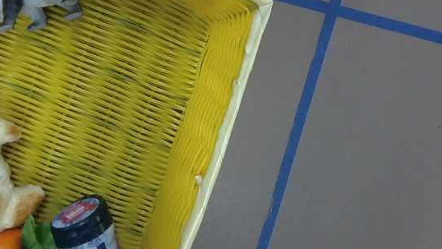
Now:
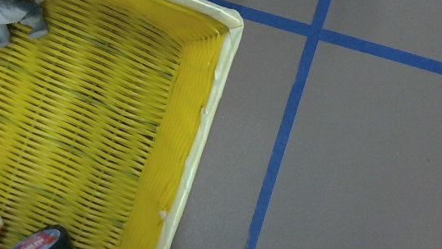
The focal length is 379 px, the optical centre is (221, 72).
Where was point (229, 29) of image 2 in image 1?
[259, 6]
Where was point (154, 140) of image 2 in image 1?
[183, 113]
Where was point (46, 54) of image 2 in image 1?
[80, 35]
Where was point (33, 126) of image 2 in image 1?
[69, 103]
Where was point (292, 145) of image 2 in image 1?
[312, 116]
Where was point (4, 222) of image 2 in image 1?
[45, 193]
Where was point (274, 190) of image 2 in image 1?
[296, 158]
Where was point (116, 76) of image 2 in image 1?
[146, 54]
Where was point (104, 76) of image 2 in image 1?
[135, 54]
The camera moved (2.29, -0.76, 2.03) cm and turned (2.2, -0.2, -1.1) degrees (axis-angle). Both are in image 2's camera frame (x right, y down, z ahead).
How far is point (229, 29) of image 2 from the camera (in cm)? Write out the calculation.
Same point in image 1: (259, 6)
Lens distortion: small
Corrected for the turn = (259, 6) rotated by (-2.2, 0.2, 1.1) degrees = (261, 22)
Parallax in x = 261 - 229 = 32 px
Pixels from centre = 261 - 221 = 40 px
Depth = (focal length × move right - pixels from centre × move ahead) / parallax = (379 × 2.29 - 40 × 2.03) / 32 = (867.91 - 81.2) / 32 = 786.71 / 32 = 24.6 cm
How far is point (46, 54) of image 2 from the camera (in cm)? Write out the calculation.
Same point in image 1: (80, 35)
Lens distortion: small
Corrected for the turn = (80, 35) rotated by (-2.2, 0.2, 1.1) degrees = (83, 47)
Parallax in x = 83 - 46 = 37 px
Pixels from centre = 83 - 221 = -138 px
Depth = (focal length × move right - pixels from centre × move ahead) / parallax = (379 × 2.29 - (-138) × 2.03) / 37 = (867.91 - (-280.14)) / 37 = 1148.05 / 37 = 31.0 cm
